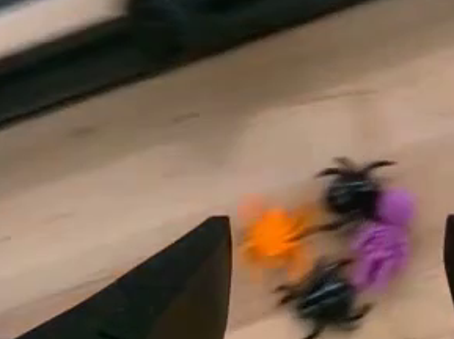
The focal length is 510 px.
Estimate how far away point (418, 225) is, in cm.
17.4
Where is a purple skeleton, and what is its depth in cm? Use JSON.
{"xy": [379, 248], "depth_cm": 17.2}
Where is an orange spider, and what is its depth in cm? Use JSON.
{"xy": [275, 228], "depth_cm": 17.6}
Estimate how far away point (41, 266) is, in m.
0.18
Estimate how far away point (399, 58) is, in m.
0.18
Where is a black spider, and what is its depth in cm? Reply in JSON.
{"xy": [324, 295], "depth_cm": 17.5}
